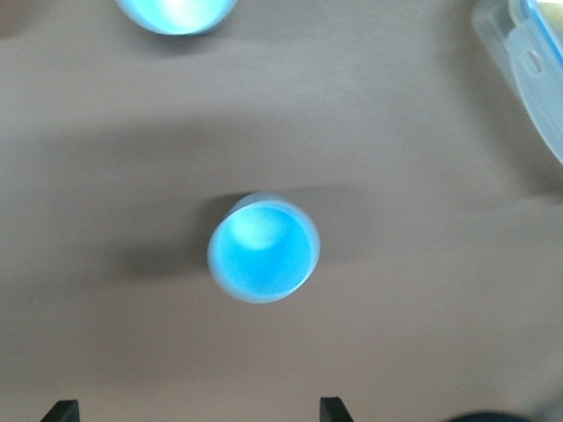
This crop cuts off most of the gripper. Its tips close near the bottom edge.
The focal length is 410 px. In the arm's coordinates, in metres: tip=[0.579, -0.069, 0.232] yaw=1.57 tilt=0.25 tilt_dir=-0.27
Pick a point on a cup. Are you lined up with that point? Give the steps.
Cup: at (264, 247)
Going straight down, the gripper lands at: (229, 236)
Offset right in the image ≈ 0.031 m
Offset up in the image ≈ -0.015 m
Image right, in the arm's axes = (cos(yaw), sin(yaw)) = (cos(1.57), sin(1.57)) = (0.001, 1.000)
Image up, in the arm's axes = (-sin(yaw), cos(yaw)) = (-1.000, 0.001)
Move = offset right × image right + offset up × image up = 0.031 × (0.001, 1.000) + (-0.015) × (-1.000, 0.001) = (0.015, 0.031) m
New position = tip + move = (0.579, -0.069) + (0.015, 0.031) = (0.594, -0.038) m
Length of the move = √(0.015² + 0.031²) = 0.034 m
Lined up (within 0.02 m)? 0.034 ≥ 0.02, so no
